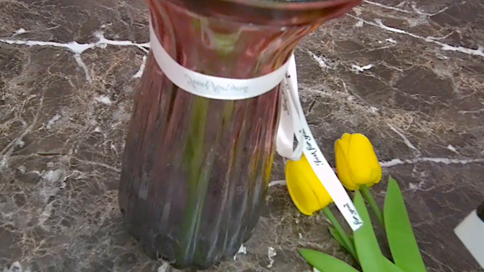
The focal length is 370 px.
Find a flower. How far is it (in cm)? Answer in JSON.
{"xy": [358, 167], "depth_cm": 30.3}
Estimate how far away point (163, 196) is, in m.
0.198
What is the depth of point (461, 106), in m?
0.404
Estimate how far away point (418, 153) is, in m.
0.359
